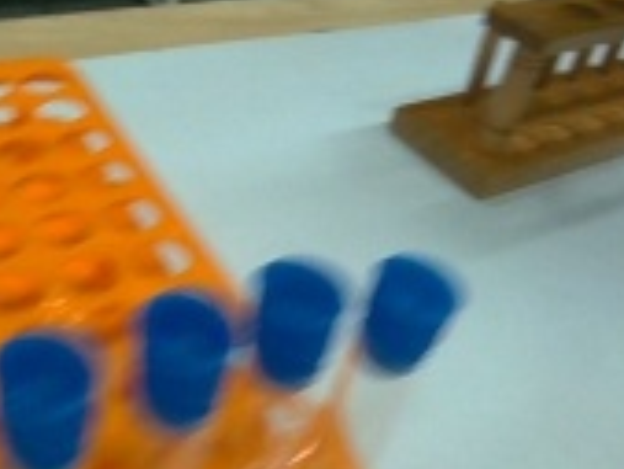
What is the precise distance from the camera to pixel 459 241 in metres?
0.367

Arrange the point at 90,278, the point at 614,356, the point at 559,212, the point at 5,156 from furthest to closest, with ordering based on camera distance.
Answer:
the point at 559,212 > the point at 614,356 > the point at 5,156 > the point at 90,278

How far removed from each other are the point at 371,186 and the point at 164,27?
8.67 inches

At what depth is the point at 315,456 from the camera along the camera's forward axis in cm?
18.4

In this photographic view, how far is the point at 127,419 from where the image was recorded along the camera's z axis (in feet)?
0.634

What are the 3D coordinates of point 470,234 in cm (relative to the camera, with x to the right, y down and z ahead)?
(7.0, 0.0, 37.4)

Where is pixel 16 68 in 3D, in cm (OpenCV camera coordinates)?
(-12.0, -6.7, 31.1)

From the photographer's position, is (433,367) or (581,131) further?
(581,131)

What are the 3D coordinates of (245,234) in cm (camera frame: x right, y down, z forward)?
(-2.9, 0.0, 33.8)

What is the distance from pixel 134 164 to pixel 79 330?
0.082m

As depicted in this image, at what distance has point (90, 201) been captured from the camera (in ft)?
0.838

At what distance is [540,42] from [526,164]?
73mm

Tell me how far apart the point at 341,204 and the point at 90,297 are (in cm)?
16.9

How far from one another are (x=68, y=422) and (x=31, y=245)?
13.7 cm

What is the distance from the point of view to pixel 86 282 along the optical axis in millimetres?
231

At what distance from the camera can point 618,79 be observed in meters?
0.510

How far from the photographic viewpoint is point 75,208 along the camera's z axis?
9.87 inches

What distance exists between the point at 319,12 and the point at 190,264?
0.393m

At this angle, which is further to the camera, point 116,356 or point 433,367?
point 433,367

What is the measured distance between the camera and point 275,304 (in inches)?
5.20

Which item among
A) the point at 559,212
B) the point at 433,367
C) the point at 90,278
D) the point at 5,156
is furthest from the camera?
the point at 559,212

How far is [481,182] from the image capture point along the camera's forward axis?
15.49 inches
